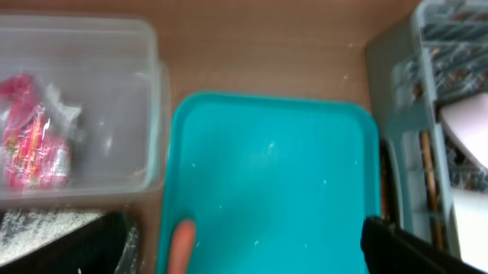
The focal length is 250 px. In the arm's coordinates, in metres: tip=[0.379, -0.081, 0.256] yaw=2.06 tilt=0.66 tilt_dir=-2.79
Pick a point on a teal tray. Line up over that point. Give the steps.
Teal tray: pixel (273, 171)
Where the gripper would land: (222, 196)
Error right in the image ≈ 0.072 m
Error up in the image ≈ 0.037 m
Image right, in the arm's axes = (cos(yaw), sin(yaw)) = (cos(2.06), sin(2.06)) = (-0.470, 0.883)
Image up, in the arm's axes = (-sin(yaw), cos(yaw)) = (-0.883, -0.470)
Move = error right × image right + error up × image up = 0.072 × (-0.470, 0.883) + 0.037 × (-0.883, -0.470) = (-0.067, 0.046) m
Goal = tip + move = (0.379, -0.081) + (-0.067, 0.046) = (0.312, -0.035) m
Distance to move = √((-0.067)² + 0.046²) = 0.081 m
Lined up to begin with (within 0.02 m)? 0.081 ≥ 0.02, so no
